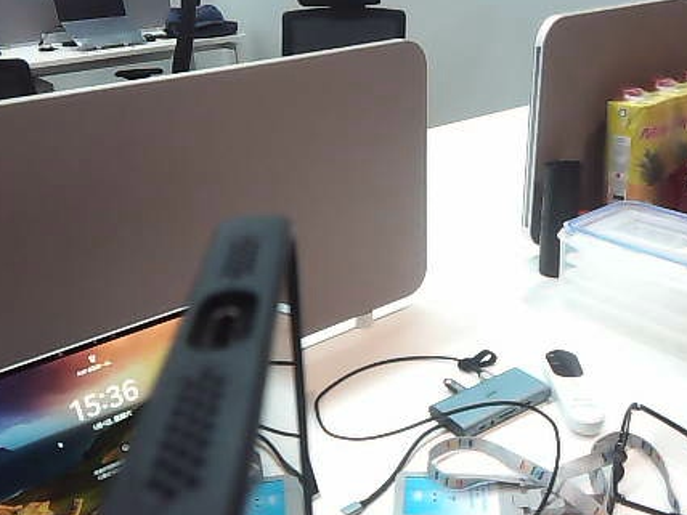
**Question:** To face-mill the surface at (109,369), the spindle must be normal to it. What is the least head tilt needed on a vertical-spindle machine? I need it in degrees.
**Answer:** 69

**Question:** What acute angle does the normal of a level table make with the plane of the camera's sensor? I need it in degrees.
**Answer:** 23

